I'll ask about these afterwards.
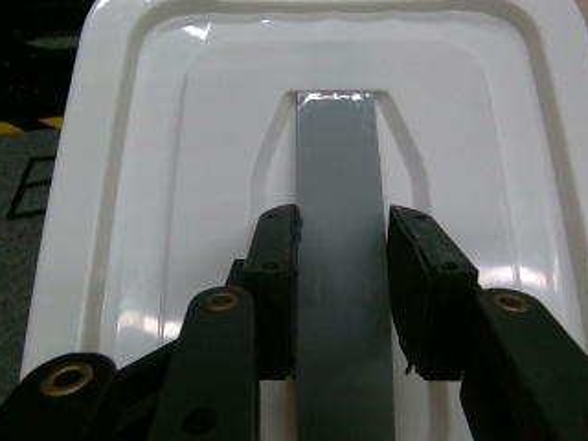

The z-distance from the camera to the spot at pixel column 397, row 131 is thirteen centimetres.
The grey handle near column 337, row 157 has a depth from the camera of twelve centimetres.
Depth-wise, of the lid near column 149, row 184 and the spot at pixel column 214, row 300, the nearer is the spot at pixel column 214, row 300.
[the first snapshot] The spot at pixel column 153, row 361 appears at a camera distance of seven centimetres.
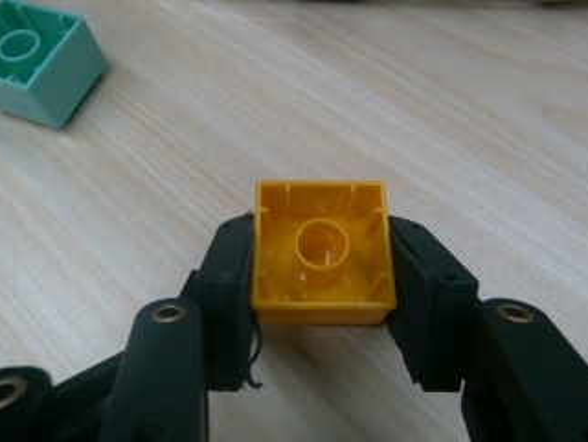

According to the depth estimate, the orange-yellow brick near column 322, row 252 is ten centimetres from the camera.
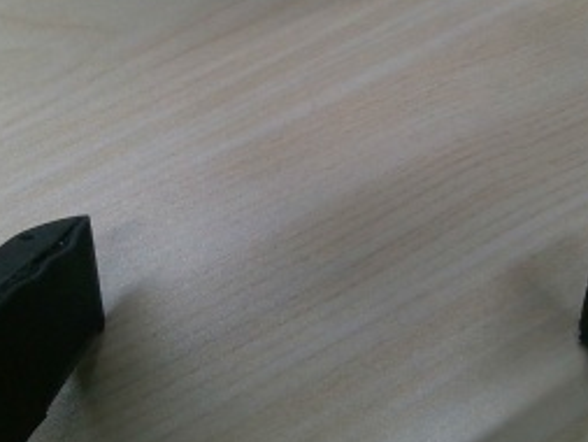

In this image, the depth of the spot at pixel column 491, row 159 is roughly eleven centimetres.
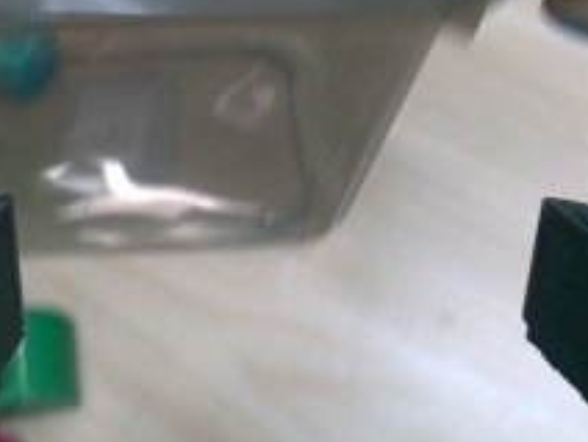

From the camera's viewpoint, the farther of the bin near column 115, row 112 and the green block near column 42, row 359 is the green block.
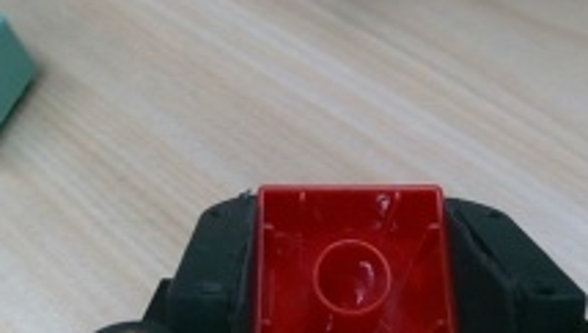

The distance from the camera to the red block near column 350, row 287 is ten centimetres.
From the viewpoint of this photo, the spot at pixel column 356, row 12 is seventeen centimetres away.
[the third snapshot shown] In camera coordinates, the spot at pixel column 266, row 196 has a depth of eleven centimetres.
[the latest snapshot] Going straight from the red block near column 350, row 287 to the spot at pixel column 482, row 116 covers seven centimetres.
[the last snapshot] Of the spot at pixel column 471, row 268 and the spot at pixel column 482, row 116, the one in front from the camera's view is the spot at pixel column 471, row 268.
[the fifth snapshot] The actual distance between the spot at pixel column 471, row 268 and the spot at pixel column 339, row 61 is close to nine centimetres.
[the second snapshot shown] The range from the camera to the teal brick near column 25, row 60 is twelve centimetres.
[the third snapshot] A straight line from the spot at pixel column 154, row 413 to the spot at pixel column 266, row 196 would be five centimetres long.
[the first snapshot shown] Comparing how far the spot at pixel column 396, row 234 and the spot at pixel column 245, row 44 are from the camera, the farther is the spot at pixel column 245, row 44.
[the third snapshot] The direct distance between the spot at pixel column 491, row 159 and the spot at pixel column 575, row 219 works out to two centimetres.
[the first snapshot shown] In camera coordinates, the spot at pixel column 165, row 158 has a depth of thirteen centimetres.
